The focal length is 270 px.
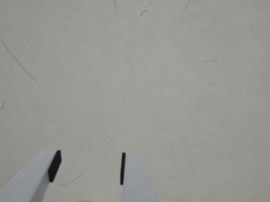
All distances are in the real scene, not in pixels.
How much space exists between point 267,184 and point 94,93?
0.16 metres

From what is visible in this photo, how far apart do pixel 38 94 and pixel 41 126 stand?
2.0 cm

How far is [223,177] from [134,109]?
89 millimetres

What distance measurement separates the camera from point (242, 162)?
0.683ft

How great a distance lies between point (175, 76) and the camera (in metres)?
0.19

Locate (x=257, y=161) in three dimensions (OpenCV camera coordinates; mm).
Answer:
(96, 48, 211)

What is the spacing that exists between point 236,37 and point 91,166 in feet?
0.46

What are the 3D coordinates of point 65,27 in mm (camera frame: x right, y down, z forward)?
(-44, -46, 167)

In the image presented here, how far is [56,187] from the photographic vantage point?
175mm

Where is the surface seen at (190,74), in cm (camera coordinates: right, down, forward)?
(3.9, -1.9, 19.1)

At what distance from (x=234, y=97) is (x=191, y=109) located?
0.04 metres

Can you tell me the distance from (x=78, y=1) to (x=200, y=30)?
3.36 inches

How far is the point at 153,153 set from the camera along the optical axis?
189mm

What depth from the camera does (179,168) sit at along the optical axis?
0.20 metres

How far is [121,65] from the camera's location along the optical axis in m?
0.18

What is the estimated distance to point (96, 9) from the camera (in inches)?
6.73

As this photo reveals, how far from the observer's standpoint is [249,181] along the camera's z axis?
21.1 centimetres

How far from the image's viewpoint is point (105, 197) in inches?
7.25
